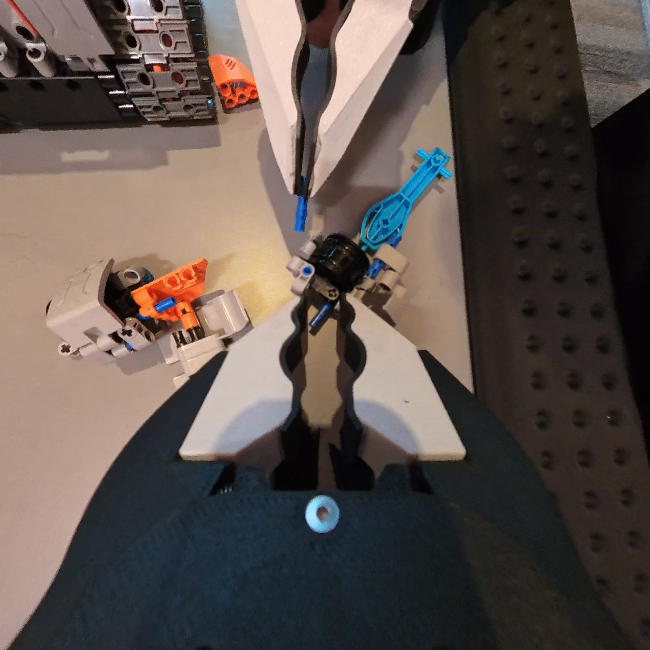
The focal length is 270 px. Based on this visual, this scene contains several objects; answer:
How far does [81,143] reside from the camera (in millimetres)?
165

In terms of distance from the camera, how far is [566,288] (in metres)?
0.169

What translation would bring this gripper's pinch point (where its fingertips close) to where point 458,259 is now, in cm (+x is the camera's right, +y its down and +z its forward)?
(9.1, -2.9, 3.4)

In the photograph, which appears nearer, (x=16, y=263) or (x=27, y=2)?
(x=27, y=2)

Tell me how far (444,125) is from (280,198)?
0.135 m

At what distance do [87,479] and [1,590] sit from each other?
5.7 centimetres

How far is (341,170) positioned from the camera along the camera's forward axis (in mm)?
184

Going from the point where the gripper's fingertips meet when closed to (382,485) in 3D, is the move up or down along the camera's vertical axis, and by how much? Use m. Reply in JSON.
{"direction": "down", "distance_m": 0.049}

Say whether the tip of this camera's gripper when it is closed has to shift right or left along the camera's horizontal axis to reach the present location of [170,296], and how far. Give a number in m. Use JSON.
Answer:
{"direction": "left", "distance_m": 0.084}

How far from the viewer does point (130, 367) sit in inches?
5.93

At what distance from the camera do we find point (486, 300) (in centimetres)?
16.8

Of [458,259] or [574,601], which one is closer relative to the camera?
[574,601]

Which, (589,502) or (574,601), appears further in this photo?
(589,502)

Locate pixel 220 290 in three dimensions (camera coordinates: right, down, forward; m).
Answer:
(-0.062, -0.020, 0.163)

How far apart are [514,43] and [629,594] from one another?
1.137ft

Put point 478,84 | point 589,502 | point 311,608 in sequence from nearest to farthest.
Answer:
1. point 311,608
2. point 589,502
3. point 478,84

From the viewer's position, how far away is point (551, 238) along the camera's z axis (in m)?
0.173

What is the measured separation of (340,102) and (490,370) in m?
0.157

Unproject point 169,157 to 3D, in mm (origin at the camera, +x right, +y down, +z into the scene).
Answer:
(-97, -105, 170)

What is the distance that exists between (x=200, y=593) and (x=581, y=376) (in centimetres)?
20.8

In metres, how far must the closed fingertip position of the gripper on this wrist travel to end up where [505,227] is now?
0.123

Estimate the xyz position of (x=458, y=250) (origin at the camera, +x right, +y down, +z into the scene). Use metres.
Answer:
(0.092, -0.051, 0.187)

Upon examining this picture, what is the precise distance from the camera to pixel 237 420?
0.231 feet

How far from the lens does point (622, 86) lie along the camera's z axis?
4.183 feet

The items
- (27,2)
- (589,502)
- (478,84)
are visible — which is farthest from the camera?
(478,84)

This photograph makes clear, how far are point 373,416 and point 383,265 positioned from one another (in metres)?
0.097

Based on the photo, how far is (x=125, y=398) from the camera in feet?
0.486
